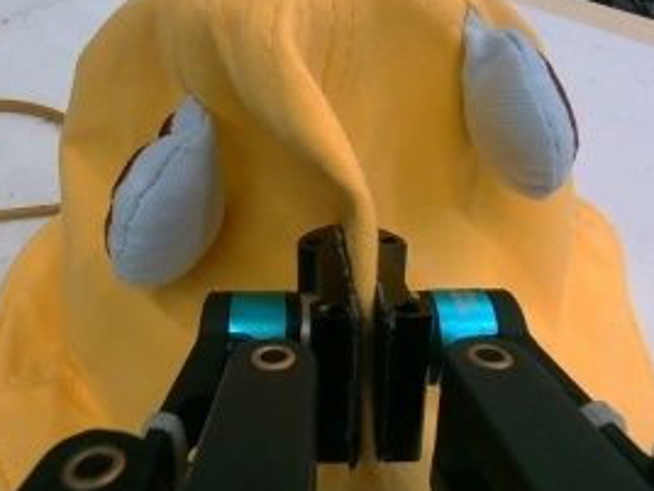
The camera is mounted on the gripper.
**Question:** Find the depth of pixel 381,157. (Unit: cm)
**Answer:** 14.6 cm.

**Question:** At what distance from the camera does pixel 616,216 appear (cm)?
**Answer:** 22.1 cm.

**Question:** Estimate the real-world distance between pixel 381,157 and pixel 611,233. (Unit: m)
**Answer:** 0.117 m.

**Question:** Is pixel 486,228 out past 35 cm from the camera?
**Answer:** No.

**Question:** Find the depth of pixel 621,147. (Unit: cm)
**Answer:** 24.9 cm.

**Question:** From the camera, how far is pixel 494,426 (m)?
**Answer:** 0.059 m.

